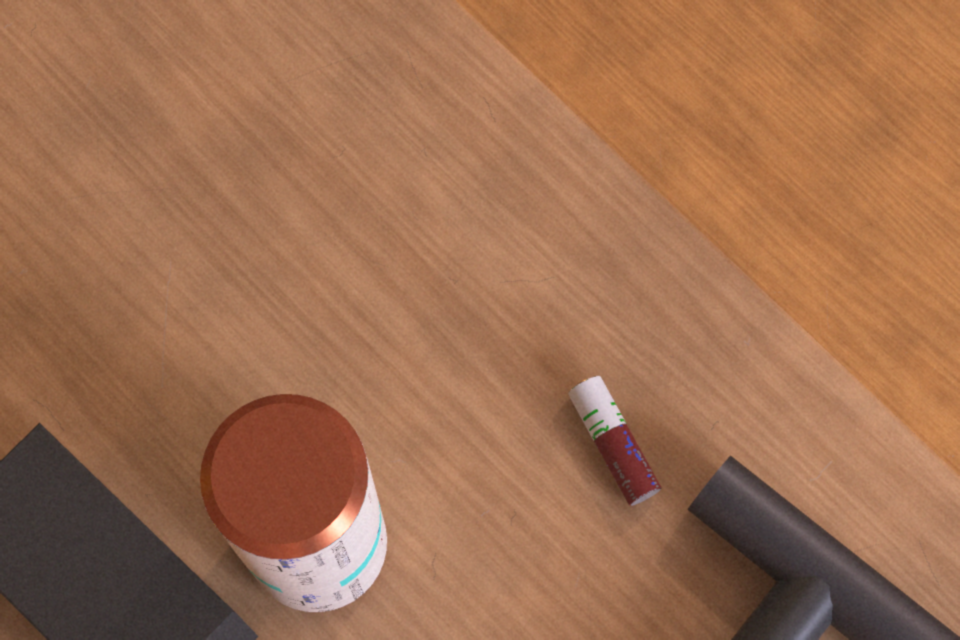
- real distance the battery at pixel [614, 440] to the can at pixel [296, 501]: 0.168 m
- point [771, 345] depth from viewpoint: 0.723 m
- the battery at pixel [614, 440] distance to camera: 0.697 m
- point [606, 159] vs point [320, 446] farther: point [606, 159]
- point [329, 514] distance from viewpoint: 0.568 m
